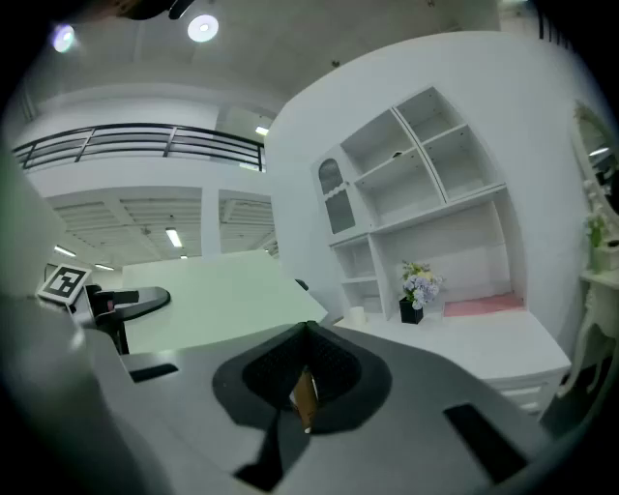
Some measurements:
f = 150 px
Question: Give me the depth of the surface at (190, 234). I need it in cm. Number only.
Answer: 286.9

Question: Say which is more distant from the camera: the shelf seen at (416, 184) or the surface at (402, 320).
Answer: shelf seen at (416, 184)

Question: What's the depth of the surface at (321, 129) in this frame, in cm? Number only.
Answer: 124.2

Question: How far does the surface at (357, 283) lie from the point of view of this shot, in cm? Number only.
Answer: 103.4

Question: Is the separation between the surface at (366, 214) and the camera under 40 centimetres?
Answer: No.

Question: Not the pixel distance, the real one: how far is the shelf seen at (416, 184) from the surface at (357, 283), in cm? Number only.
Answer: 77.7

